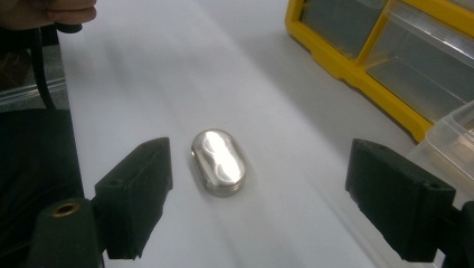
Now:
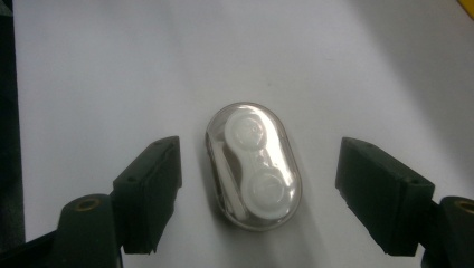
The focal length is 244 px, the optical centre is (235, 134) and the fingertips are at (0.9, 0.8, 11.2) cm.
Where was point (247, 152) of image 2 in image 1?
[215, 153]
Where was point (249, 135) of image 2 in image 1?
[216, 144]
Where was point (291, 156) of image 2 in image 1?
[241, 154]
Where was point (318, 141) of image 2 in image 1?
[257, 148]
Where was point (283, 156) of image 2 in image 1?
[235, 153]
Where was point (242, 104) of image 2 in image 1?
[210, 130]
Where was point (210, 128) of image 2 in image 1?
[194, 143]
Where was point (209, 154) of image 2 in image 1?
[195, 158]
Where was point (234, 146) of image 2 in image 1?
[208, 151]
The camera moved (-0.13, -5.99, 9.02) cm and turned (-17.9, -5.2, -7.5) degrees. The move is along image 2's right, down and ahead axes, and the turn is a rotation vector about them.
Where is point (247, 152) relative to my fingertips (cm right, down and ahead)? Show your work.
Same point in image 1: (215, 153)
Lens distortion: small
Without the rotation = (215, 153) rotated by (17.9, 5.2, 7.5) degrees = (240, 74)
Parallax in y = 74 - 152 = -78 px
Pixels from centre = 74 - 134 = -60 px
Depth = (focal length · move down - pixels from centre · move ahead) / parallax = (244 · (-5.99) - (-60) · 9.02) / (-78) = (-1461.56 - (-541.2)) / (-78) = -920.36 / (-78) = 11.8 cm
Right of the camera = (x - centre x) · depth / focal length = (247 - 235) · 11.8 / 244 = 0.6 cm
Down from the camera = (y - centre y) · depth / focal length = (152 - 134) · 11.8 / 244 = 0.9 cm
Offset = (right, down, depth) - fingertips = (0.6, 0.9, 11.8) - (0.9, 0.8, 11.2) = (-0.3, 0.1, 0.6) cm
Would closing now pinch that exact spot? maybe
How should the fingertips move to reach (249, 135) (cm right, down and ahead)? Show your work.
Same point in image 1: (216, 144)
Lens distortion: small
Without the rotation = (216, 144) rotated by (17.9, 5.2, 7.5) degrees = (242, 65)
Parallax in y = 65 - 135 = -70 px
Pixels from centre = 65 - 134 = -69 px
Depth = (focal length · move down - pixels from centre · move ahead) / parallax = (244 · (-5.99) - (-69) · 9.02) / (-70) = (-1461.56 - (-622.38)) / (-70) = -839.18 / (-70) = 12.0 cm
Right of the camera = (x - centre x) · depth / focal length = (249 - 235) · 12.0 / 244 = 0.7 cm
Down from the camera = (y - centre y) · depth / focal length = (135 - 134) · 12.0 / 244 = 0.0 cm
Offset = (right, down, depth) - fingertips = (0.7, 0.0, 12.0) - (0.9, 0.8, 11.2) = (-0.2, -0.8, 0.8) cm
Would closing now pinch that exact spot? maybe
